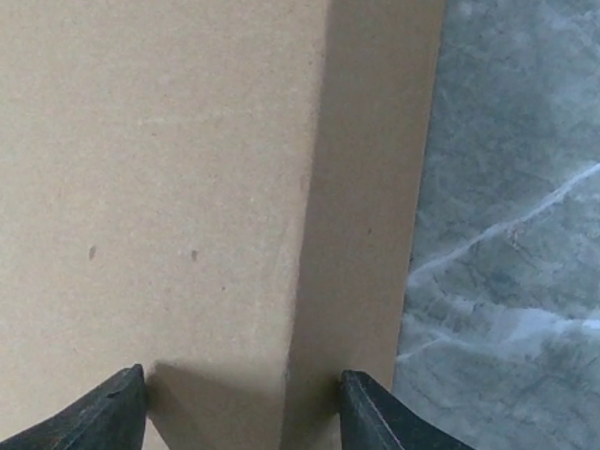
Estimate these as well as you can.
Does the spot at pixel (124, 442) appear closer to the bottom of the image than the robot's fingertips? yes
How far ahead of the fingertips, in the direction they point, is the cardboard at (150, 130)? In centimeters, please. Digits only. 4.6
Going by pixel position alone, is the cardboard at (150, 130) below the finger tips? no
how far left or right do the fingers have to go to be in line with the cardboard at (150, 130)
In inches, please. 0.9 to the left
